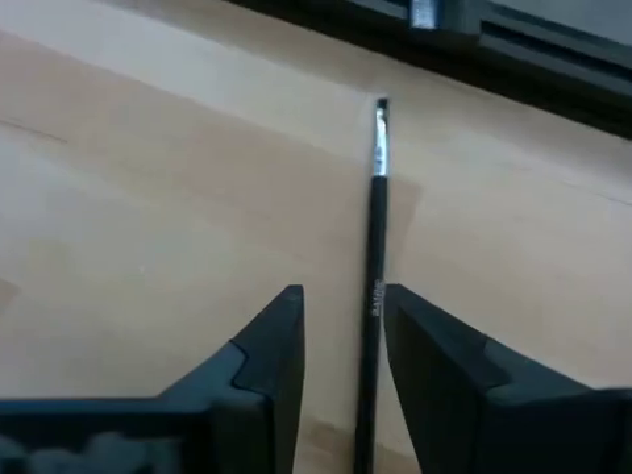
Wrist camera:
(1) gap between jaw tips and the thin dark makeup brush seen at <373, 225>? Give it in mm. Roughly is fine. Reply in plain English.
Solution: I estimate 48 millimetres.
